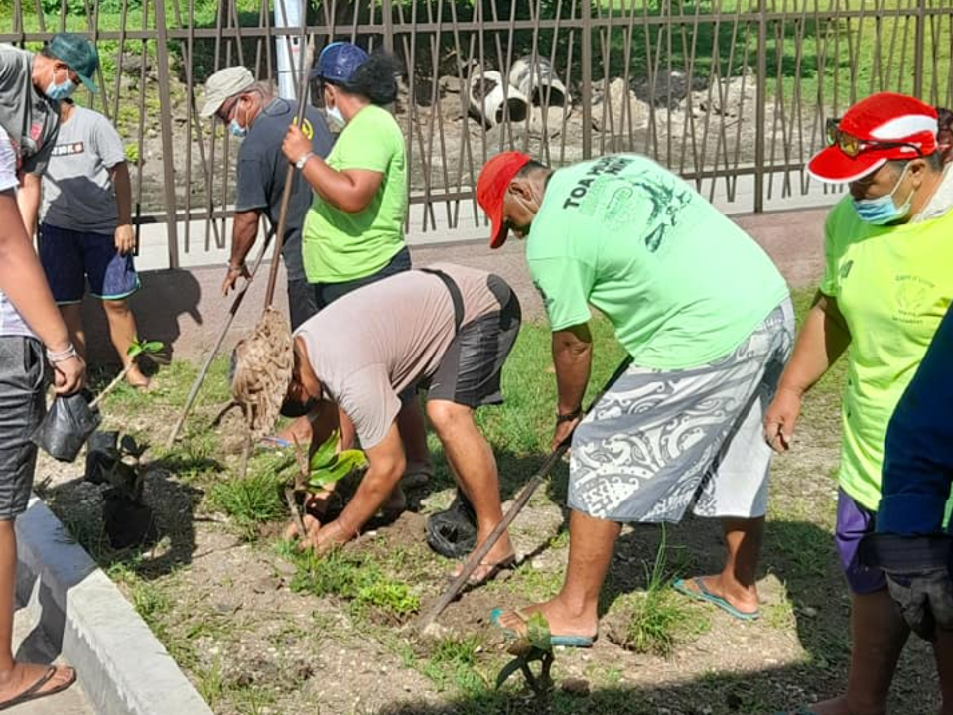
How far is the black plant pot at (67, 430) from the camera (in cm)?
412.5
